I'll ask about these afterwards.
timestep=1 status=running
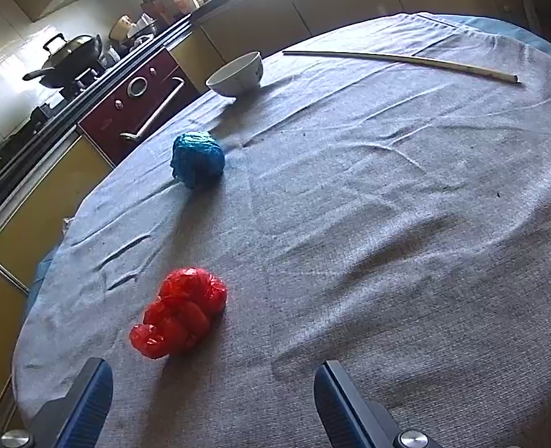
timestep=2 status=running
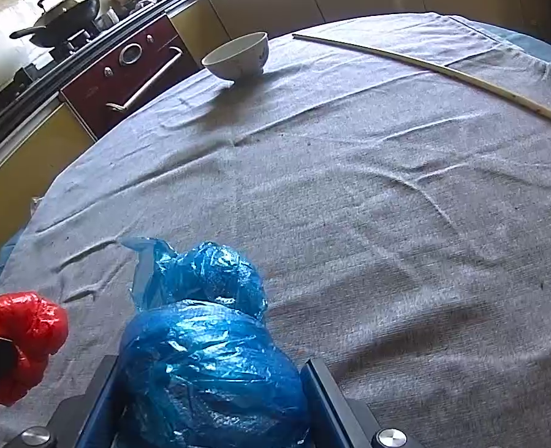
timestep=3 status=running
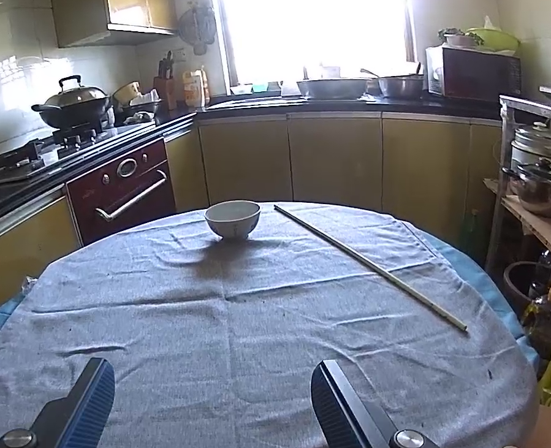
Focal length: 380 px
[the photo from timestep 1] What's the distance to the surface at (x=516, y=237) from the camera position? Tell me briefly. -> Close to 0.208 metres.
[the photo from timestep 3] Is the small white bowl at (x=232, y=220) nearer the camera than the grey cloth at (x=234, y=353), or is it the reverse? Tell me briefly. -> Going with the grey cloth.
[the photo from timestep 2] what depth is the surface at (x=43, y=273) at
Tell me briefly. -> Roughly 0.405 metres from the viewpoint.
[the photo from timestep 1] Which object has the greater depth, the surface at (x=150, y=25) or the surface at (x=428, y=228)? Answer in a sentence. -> The surface at (x=150, y=25) is the farther one.
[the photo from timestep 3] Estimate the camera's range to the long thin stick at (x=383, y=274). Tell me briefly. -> Approximately 0.608 metres.
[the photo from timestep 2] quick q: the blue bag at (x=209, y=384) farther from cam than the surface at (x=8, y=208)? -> No
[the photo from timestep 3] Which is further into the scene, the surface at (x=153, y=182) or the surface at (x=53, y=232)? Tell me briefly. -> The surface at (x=153, y=182), by depth.
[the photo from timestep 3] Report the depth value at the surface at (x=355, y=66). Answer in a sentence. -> I'd say 2.106 metres.
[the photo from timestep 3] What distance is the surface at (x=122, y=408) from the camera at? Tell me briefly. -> Estimated at 0.366 metres.
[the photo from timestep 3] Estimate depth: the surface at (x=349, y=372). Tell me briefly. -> Roughly 0.413 metres.
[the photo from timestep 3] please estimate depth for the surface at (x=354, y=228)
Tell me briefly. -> Roughly 0.786 metres from the viewpoint.
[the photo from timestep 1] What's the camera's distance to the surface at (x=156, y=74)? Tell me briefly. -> 1.175 metres or so.
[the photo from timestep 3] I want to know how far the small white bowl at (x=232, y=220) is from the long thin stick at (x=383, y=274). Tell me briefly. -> 0.299 metres
